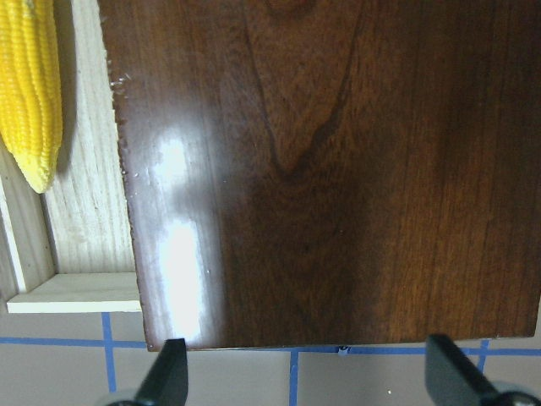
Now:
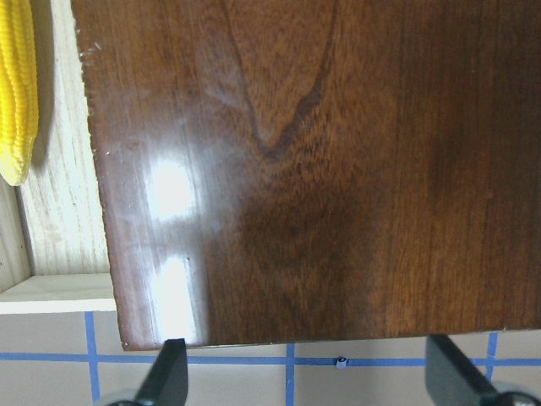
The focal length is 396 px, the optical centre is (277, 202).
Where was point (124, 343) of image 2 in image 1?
[149, 345]
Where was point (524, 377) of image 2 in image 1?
[516, 367]
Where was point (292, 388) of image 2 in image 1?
[296, 374]
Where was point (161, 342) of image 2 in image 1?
hidden
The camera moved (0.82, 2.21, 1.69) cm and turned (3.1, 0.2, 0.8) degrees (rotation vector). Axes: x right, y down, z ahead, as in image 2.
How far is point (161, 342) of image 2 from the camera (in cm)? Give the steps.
In image 1: hidden, so can't triangulate
Depth ≈ 21.8 cm
